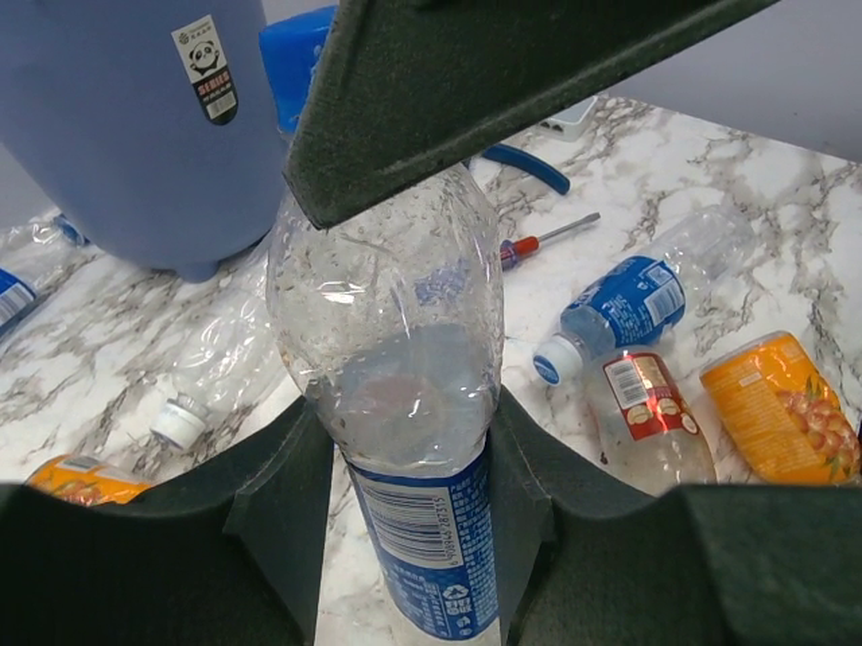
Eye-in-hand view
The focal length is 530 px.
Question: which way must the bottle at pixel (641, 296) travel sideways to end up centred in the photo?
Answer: Left

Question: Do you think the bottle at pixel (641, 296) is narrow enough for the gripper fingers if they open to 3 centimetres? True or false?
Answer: False

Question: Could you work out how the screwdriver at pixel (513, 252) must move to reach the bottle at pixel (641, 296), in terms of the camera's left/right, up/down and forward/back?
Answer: 7.7 centimetres right, then 4.4 centimetres down, then 9.0 centimetres back

